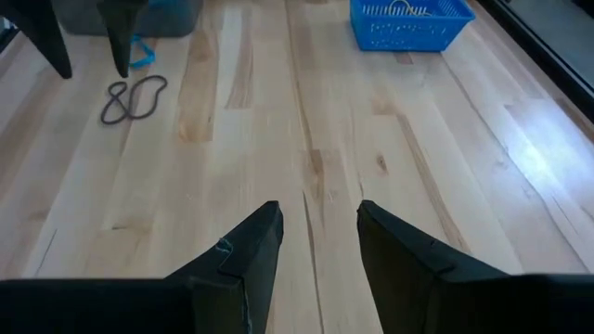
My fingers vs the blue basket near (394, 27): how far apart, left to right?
Right by 4.6 in.
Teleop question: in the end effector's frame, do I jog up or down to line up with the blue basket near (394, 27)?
Up.
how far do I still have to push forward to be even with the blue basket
About 13.1 in.
